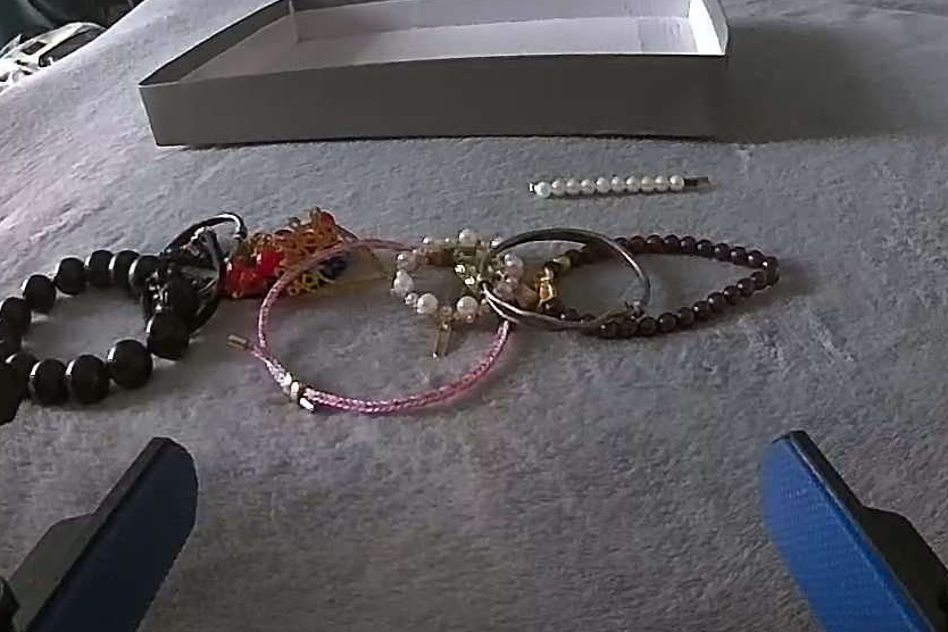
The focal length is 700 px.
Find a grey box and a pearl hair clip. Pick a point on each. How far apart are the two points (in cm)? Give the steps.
Grey box: at (396, 68), depth: about 29.2 cm
Pearl hair clip: at (609, 181), depth: about 25.5 cm
Difference across the image: about 9.9 cm
Depth difference = 29.2 - 25.5 = 3.7 cm
Distance = sqrt(difference across the image^2 + depth difference^2) = sqrt(9.9^2 + 3.7^2) = 10.6 cm
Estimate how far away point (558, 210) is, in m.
0.248
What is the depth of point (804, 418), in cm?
14.9
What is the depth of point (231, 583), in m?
0.128
